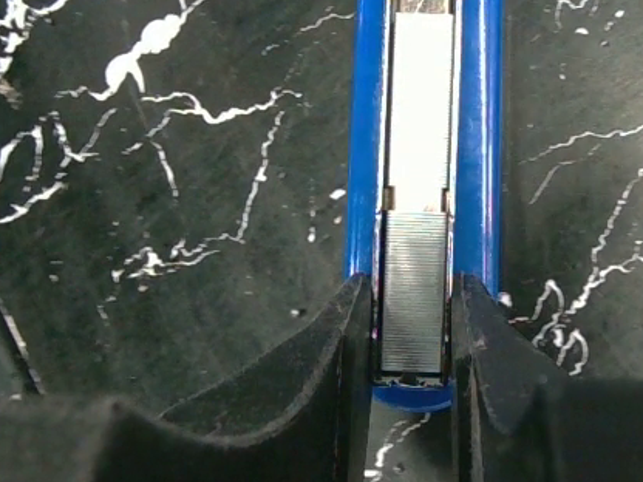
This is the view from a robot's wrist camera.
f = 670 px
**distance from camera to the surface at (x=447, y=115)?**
13 cm

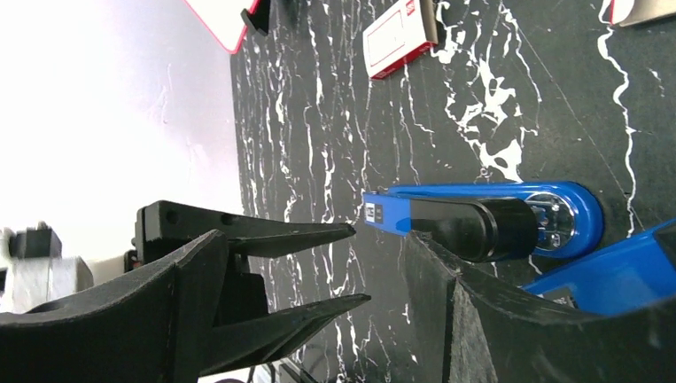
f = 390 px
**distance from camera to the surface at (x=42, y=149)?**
64 cm

